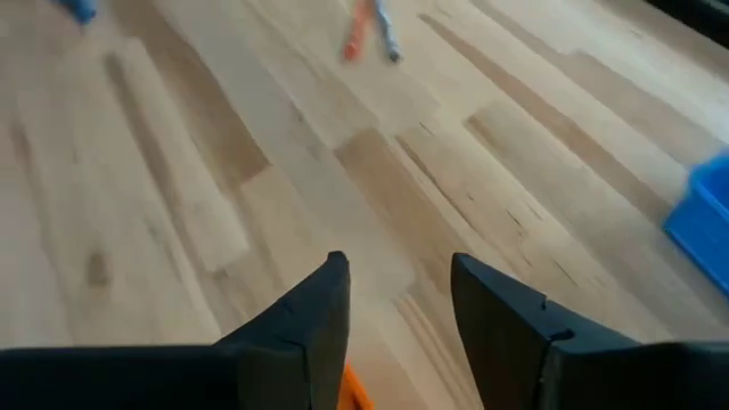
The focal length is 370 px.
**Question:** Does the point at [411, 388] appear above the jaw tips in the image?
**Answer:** no

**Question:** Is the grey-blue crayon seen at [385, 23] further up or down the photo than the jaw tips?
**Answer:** up

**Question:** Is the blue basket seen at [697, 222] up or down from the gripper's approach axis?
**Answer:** down

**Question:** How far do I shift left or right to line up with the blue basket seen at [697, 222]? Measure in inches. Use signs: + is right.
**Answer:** 6.3

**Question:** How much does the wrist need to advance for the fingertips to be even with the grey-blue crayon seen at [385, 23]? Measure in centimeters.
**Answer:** 26.4

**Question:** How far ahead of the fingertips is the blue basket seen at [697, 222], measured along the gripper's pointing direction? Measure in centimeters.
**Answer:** 8.1

